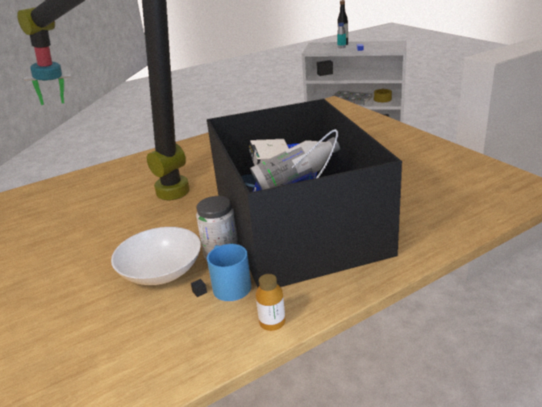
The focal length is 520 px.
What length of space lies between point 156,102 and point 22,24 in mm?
581

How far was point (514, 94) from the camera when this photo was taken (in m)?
1.86

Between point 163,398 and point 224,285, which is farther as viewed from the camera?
point 224,285

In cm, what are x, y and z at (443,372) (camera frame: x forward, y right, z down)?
(180.4, 60.6, 59.5)

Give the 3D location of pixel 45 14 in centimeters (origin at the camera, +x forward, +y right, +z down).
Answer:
(141.1, -59.9, -50.3)

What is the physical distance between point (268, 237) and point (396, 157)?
28.5cm

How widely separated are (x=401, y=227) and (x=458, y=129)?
0.96 m

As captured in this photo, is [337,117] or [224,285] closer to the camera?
[224,285]

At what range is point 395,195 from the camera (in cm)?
99.7

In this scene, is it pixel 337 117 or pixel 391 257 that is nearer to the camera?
pixel 391 257

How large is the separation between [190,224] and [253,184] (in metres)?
0.19

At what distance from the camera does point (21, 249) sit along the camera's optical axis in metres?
1.22

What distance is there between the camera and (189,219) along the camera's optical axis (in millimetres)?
1277

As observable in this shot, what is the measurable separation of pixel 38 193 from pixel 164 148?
0.43 metres

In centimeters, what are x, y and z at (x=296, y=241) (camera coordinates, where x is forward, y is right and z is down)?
(98.0, 4.8, 7.1)

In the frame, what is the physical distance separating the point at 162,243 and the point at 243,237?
0.20 m

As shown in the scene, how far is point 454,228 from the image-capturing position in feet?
3.75

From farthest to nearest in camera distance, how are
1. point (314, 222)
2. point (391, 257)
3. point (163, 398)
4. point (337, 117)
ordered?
point (337, 117) > point (391, 257) > point (314, 222) > point (163, 398)

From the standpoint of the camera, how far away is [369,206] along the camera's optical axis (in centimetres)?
99.2

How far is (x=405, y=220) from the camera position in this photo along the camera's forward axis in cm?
119.0

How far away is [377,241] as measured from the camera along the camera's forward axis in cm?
103.8

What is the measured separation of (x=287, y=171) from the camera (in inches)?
42.08

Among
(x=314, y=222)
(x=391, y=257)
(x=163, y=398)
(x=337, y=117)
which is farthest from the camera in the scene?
(x=337, y=117)
